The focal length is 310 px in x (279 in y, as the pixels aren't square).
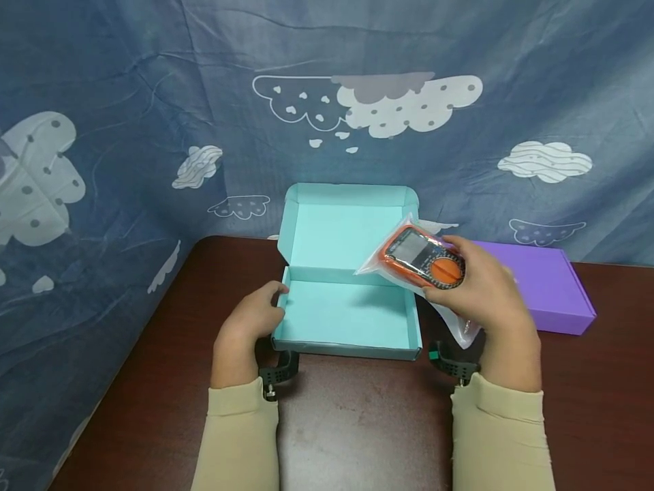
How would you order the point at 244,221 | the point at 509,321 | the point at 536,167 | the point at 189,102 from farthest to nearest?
the point at 244,221, the point at 536,167, the point at 189,102, the point at 509,321

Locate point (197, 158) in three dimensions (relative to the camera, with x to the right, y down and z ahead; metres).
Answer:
(-0.224, -0.167, 0.538)

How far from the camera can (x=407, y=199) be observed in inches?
25.92

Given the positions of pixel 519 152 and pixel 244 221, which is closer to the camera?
pixel 519 152

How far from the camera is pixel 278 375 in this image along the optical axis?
404mm

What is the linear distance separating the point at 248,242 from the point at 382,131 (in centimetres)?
64.4

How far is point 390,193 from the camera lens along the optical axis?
66.3 cm

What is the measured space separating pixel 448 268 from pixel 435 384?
7.93 inches

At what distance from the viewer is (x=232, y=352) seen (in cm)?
38.1

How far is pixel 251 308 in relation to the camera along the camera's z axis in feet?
1.403

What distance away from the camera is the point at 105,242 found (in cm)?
39.2

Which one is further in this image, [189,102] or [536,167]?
[536,167]

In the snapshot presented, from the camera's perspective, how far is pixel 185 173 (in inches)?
19.99

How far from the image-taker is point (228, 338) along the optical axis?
0.392 meters

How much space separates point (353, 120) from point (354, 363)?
425mm

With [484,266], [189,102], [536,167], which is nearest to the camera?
[484,266]

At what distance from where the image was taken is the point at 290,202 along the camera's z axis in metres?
0.637

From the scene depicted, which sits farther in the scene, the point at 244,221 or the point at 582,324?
the point at 244,221

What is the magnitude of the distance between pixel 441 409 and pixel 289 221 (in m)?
0.427

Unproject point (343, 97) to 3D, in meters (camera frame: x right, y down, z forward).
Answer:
(0.023, -0.235, 0.454)

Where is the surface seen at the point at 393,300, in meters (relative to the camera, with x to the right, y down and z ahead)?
(0.120, 0.111, 0.579)

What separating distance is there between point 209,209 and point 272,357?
352mm

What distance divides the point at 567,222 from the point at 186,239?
0.736m
